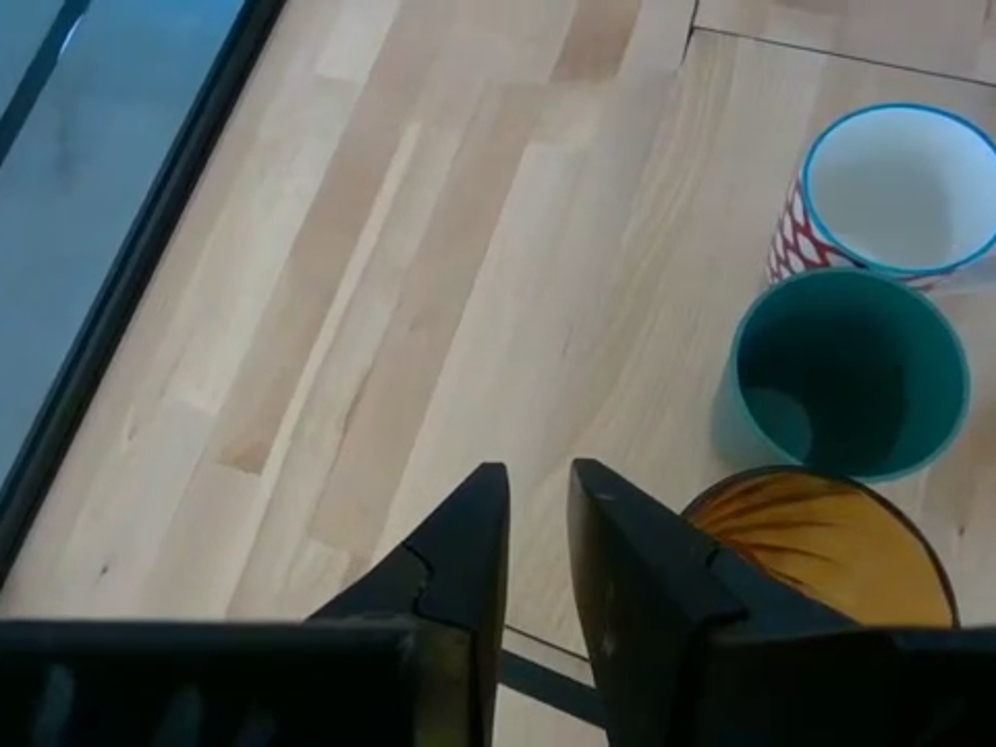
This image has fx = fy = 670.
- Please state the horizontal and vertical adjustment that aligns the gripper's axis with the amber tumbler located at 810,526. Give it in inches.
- right: 4.4 in; down: 3.1 in
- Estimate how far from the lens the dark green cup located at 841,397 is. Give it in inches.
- ~13.5 in
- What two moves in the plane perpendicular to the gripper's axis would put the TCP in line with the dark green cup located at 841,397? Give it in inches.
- right: 7.0 in; down: 2.8 in
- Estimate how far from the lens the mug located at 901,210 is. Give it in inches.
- ~12.0 in
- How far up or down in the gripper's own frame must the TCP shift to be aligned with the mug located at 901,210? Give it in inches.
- up: 0.9 in
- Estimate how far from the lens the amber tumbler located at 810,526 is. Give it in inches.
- ~9.7 in
